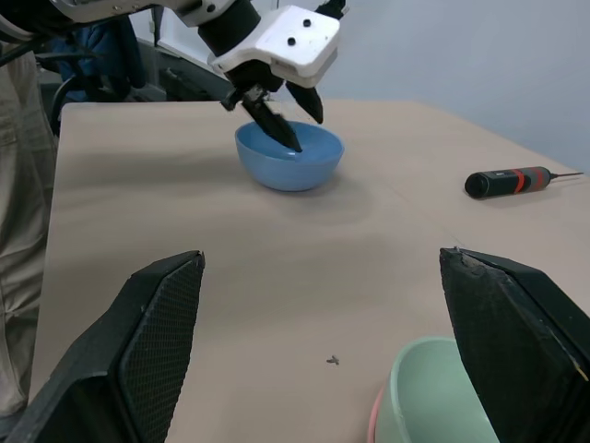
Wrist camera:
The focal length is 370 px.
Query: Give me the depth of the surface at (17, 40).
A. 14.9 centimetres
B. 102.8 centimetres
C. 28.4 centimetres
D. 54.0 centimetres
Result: C
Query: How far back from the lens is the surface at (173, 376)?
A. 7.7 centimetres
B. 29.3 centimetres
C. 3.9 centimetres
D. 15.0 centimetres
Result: A
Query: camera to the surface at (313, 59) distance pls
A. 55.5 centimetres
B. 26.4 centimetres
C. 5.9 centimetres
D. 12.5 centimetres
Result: B
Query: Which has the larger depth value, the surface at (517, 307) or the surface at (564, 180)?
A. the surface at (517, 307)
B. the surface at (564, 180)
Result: B
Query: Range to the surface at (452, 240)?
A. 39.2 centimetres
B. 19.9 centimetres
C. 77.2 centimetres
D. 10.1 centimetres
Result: A
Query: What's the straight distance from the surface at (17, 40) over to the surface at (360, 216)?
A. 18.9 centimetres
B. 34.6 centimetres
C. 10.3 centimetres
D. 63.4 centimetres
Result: B
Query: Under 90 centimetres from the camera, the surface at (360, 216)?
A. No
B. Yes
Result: B
